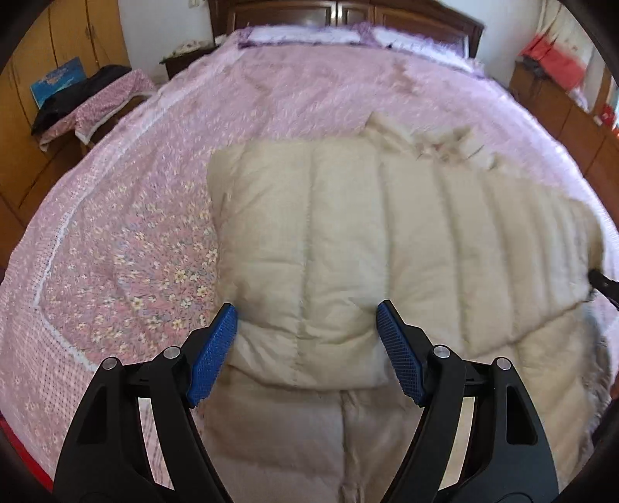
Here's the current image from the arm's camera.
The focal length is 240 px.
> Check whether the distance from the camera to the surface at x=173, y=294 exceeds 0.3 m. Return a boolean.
false
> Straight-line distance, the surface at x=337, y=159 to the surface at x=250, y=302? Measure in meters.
0.106 m
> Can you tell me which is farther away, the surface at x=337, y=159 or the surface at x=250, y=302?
the surface at x=337, y=159
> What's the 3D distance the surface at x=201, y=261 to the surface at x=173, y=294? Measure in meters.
0.036 m
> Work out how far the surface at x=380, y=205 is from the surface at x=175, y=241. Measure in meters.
0.172 m
